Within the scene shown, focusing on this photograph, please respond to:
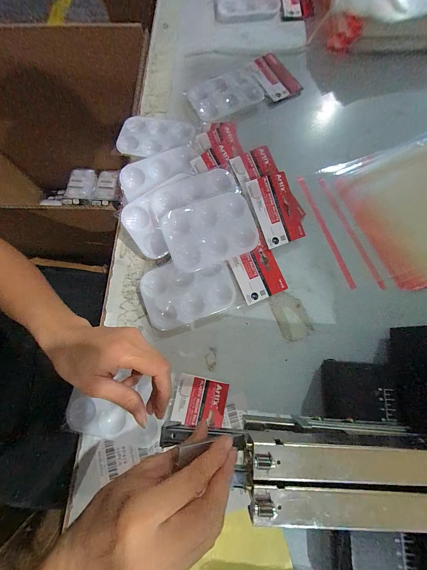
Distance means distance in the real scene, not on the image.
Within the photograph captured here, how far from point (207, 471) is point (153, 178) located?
0.353 meters

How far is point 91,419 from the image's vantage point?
0.278 meters

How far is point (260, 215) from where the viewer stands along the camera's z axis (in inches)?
12.56

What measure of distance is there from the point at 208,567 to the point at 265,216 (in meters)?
0.430

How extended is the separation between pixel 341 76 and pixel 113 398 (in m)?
0.626

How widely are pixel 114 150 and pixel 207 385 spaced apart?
0.402 m

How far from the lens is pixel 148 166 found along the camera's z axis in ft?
1.115

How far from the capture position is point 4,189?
0.840m

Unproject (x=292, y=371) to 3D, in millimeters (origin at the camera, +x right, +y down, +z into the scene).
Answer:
(106, 116, 297)

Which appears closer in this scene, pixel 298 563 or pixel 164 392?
pixel 164 392

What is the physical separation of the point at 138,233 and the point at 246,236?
0.157 metres

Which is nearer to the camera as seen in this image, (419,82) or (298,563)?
(298,563)

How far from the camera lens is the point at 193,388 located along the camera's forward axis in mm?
285

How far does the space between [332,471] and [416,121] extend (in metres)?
0.538

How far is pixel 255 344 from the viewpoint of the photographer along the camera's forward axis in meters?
0.307

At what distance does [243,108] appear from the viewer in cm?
39.2

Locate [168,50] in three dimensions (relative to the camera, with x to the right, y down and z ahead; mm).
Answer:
(-86, -444, 421)

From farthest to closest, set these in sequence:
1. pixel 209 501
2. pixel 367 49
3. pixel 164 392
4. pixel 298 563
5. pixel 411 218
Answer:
pixel 367 49
pixel 411 218
pixel 298 563
pixel 164 392
pixel 209 501

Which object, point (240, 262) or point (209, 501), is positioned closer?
point (209, 501)

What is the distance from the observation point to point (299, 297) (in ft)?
1.044

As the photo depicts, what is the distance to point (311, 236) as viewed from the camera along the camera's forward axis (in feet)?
1.093

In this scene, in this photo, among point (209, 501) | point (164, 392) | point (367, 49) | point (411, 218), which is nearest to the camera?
point (209, 501)

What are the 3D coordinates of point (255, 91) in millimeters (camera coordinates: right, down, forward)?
(74, -340, 390)
